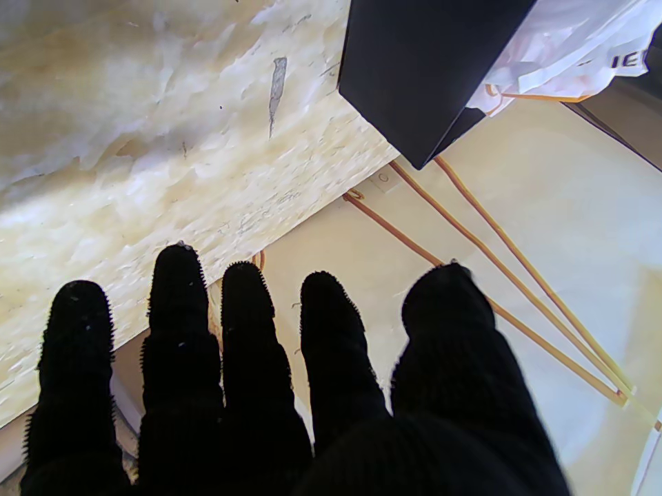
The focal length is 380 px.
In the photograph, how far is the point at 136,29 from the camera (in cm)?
11.6

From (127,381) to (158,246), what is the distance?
0.18 meters

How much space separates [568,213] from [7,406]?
688mm

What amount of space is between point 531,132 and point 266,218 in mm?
470

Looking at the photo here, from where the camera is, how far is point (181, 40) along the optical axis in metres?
0.13

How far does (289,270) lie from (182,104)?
29.9cm

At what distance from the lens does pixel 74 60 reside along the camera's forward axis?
109 millimetres

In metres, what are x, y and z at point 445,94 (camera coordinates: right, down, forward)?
(0.050, -0.068, 0.171)

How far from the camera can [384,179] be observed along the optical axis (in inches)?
21.92

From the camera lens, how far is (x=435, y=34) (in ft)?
0.51

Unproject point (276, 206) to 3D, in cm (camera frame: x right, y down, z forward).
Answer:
(-5.3, -4.0, 35.7)

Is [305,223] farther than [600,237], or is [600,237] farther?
[600,237]

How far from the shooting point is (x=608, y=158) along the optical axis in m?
0.60

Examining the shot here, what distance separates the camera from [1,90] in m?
0.10

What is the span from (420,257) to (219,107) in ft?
1.25

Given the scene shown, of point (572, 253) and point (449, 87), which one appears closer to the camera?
point (449, 87)

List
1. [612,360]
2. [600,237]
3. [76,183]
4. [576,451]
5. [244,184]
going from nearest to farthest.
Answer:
[76,183]
[244,184]
[576,451]
[612,360]
[600,237]

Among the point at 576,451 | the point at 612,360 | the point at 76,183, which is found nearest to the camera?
the point at 76,183

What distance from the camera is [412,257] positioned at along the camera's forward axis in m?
0.51

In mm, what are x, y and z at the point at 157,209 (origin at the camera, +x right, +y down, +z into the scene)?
(-102, -23, 211)

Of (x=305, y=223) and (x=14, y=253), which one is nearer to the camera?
(x=14, y=253)

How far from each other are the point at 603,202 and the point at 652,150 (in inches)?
5.29

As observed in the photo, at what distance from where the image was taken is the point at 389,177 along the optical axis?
0.56 meters
